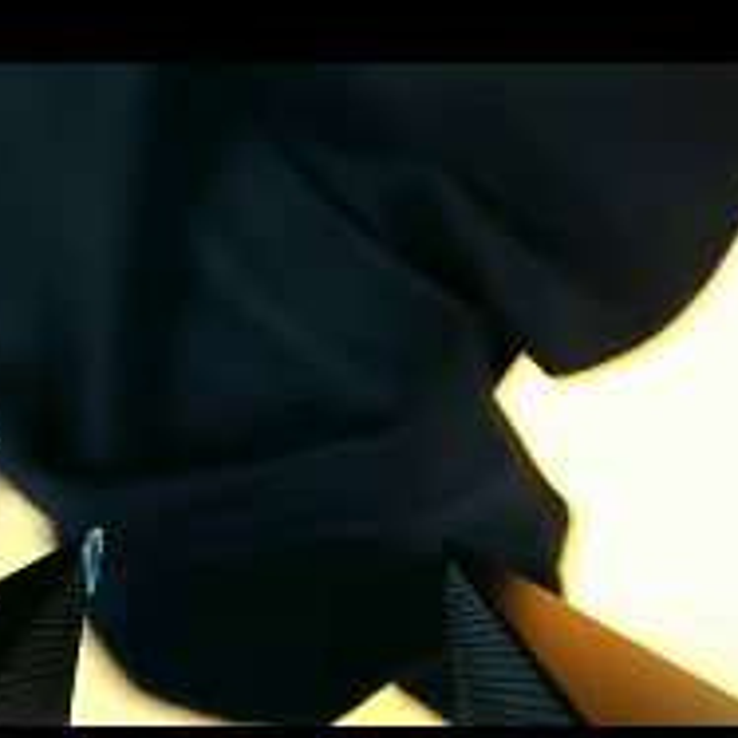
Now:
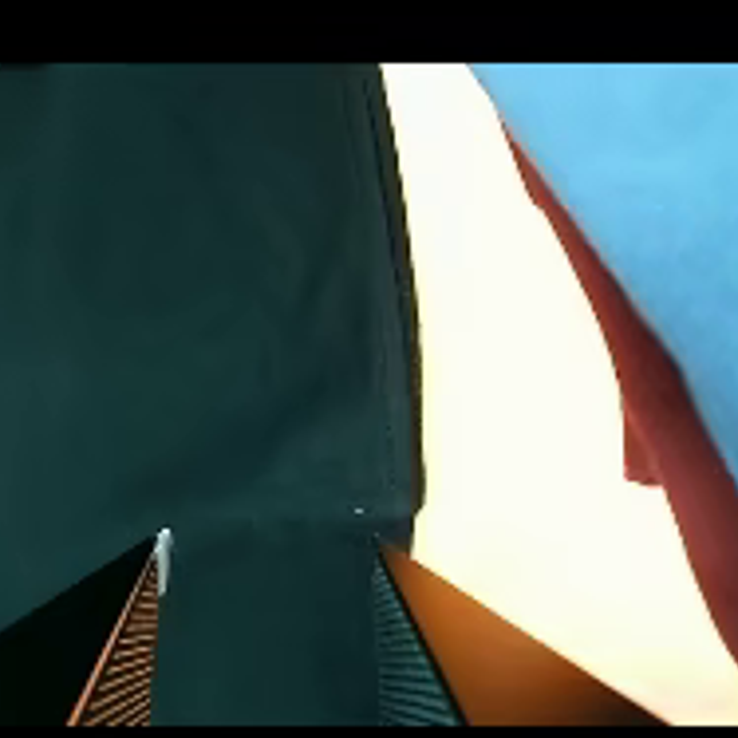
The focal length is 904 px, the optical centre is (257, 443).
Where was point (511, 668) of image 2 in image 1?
on the gripper
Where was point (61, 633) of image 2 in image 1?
on the gripper
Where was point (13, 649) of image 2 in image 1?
on the gripper
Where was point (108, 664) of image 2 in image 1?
on the gripper
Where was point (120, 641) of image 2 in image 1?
on the gripper
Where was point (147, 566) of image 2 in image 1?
on the gripper
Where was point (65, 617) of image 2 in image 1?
on the gripper
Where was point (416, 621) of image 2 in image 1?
on the gripper
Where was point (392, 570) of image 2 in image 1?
on the gripper
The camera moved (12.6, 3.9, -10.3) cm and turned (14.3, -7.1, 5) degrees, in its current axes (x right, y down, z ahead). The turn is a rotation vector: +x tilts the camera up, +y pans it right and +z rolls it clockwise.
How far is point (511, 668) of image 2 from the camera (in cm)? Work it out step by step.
Same point in image 1: it moves with the camera, so can't triangulate
Depth by eye ≈ 13.7 cm
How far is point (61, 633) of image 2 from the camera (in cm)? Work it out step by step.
Same point in image 1: it moves with the camera, so can't triangulate
Depth by eye ≈ 14.8 cm
